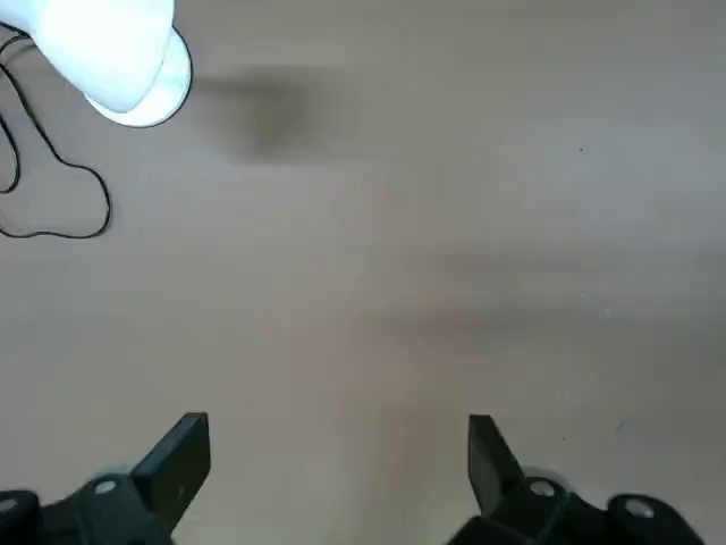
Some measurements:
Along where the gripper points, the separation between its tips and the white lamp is 147 millimeters.
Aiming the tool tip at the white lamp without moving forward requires 153 millimeters left and 181 millimeters up.
